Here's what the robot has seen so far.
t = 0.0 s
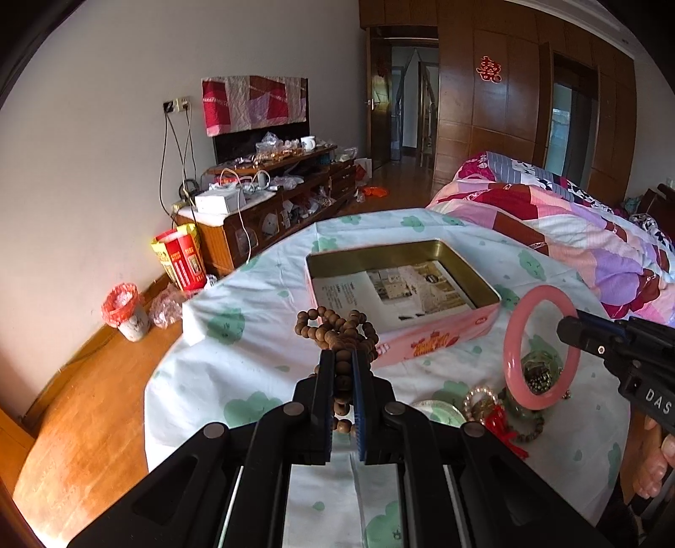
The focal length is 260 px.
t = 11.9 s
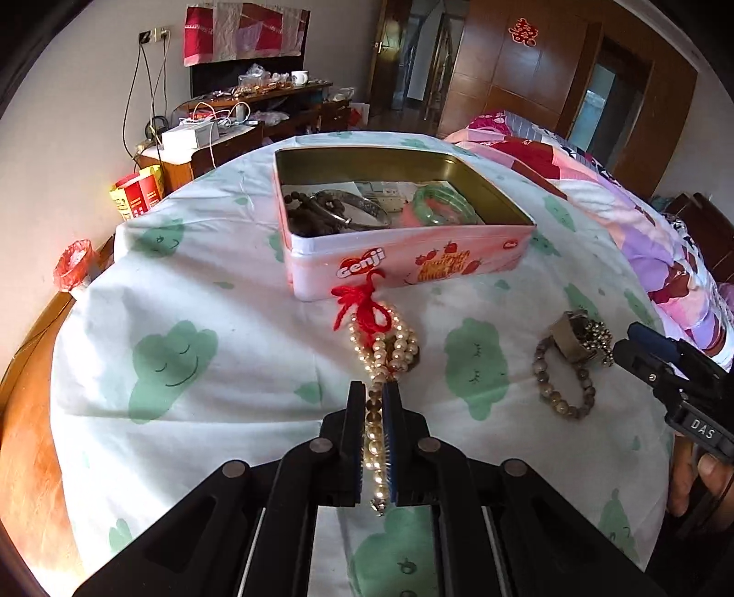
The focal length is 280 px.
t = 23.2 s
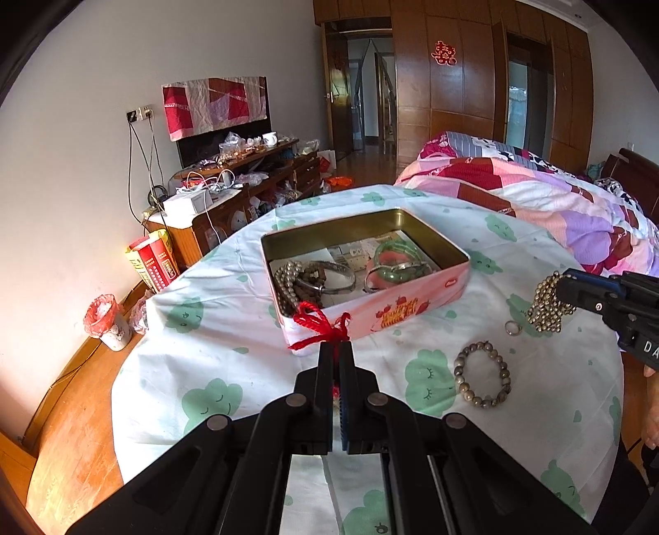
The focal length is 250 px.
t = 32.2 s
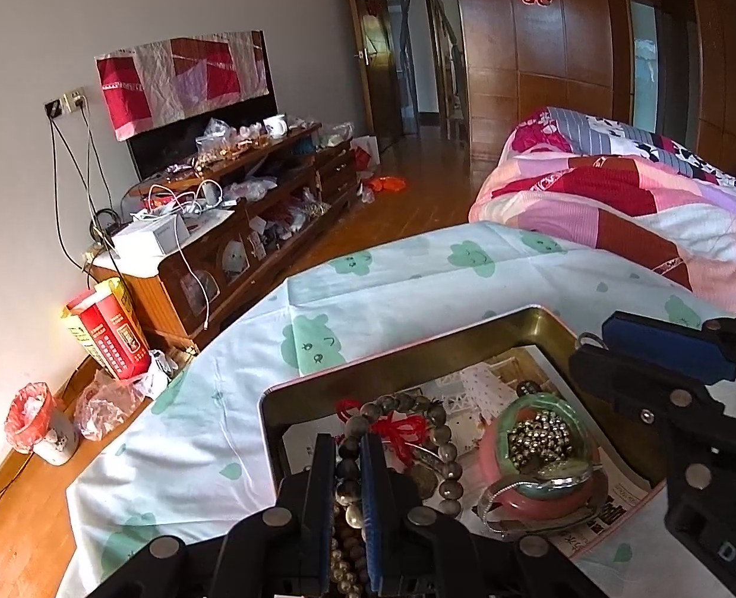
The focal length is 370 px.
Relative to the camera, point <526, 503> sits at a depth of 0.16 m.
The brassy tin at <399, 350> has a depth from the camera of 0.21 m.
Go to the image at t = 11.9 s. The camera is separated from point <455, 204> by 0.25 m.
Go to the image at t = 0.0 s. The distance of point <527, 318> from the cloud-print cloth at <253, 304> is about 0.28 m.
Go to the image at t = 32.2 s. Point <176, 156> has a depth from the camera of 1.25 m.
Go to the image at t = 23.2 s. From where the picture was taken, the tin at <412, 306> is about 0.23 m away.
